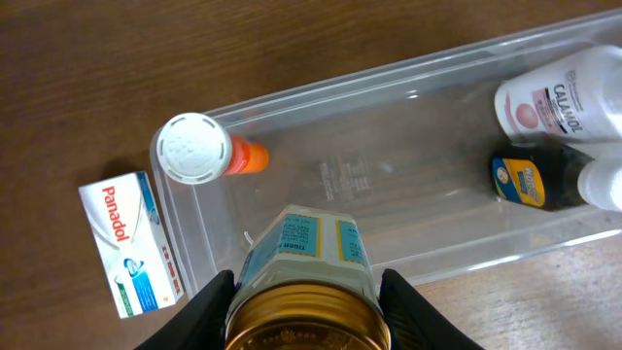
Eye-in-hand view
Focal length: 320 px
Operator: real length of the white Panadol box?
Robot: It's 11.9cm long.
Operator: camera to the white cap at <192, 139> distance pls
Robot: Depth: 15.2cm.
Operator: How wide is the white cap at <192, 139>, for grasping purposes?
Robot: My estimate is 3.6cm.
